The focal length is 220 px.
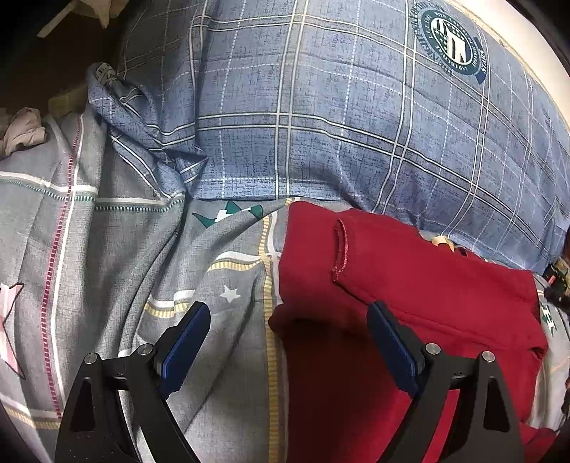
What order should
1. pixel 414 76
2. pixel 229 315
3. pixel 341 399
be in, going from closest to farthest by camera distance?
pixel 341 399 → pixel 229 315 → pixel 414 76

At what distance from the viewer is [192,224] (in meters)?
0.245

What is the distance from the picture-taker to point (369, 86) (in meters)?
0.223

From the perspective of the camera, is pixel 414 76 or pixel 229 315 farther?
pixel 414 76

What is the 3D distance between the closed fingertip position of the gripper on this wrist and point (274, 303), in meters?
0.056

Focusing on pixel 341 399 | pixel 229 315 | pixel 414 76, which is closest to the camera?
pixel 341 399

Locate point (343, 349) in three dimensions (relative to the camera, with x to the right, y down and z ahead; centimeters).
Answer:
(4.6, 8.4, 15.6)

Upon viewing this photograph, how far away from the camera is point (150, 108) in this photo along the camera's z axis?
21.7cm

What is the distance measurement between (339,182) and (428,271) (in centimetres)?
16.1

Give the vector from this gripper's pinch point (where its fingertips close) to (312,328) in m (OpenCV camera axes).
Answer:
(0.022, 0.034, 0.036)

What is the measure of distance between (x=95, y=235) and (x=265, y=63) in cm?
28.6

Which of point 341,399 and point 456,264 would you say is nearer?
point 341,399

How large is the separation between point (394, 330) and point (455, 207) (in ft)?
1.054

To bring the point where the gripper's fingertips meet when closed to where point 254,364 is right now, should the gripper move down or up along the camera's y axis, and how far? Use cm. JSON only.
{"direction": "down", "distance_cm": 5.8}

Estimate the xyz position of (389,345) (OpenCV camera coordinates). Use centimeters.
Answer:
(4.6, 4.6, 8.5)

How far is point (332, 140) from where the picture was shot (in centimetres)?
25.9

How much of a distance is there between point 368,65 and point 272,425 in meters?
0.393

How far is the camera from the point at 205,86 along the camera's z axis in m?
0.236

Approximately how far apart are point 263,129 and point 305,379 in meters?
0.274

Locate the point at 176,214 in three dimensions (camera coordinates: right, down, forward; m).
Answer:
(-0.131, -0.033, 0.244)

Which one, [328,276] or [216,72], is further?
[216,72]

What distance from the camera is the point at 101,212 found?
6.83 inches

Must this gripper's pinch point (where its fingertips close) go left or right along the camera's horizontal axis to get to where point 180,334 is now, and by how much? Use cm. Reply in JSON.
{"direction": "left", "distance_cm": 4.4}

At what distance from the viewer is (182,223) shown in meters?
0.252

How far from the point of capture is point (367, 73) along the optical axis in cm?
21.6

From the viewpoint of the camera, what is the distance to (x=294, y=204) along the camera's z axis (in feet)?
0.829

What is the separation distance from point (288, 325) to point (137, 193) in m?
0.219
